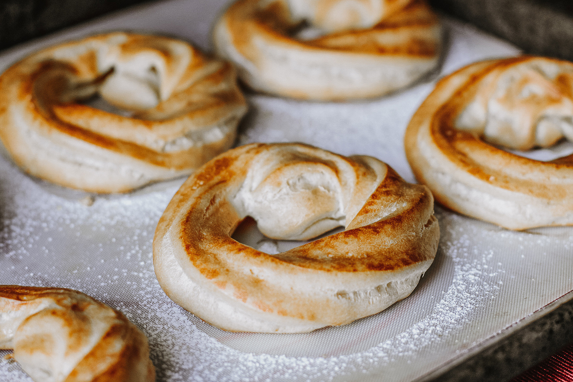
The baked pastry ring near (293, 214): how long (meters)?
0.108 metres
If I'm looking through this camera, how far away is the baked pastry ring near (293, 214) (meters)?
0.307 metres
